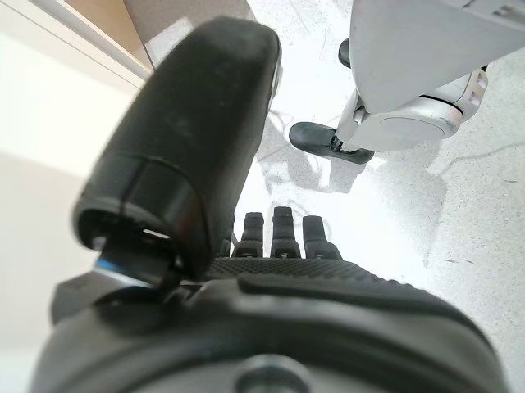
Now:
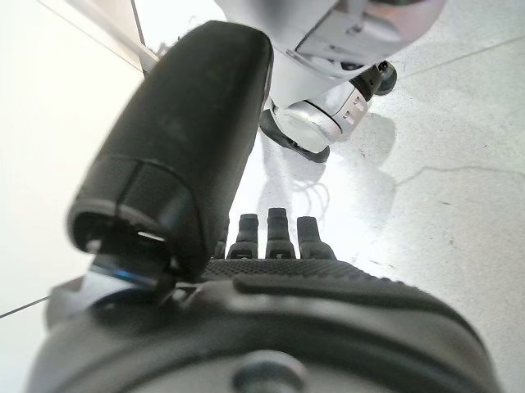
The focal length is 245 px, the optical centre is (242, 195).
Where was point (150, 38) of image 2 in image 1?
hidden
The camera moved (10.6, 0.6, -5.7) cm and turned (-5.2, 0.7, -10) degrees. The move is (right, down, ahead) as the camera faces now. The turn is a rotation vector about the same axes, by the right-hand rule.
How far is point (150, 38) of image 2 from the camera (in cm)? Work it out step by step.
Same point in image 1: hidden, so can't triangulate
Depth by eye: about 84.9 cm
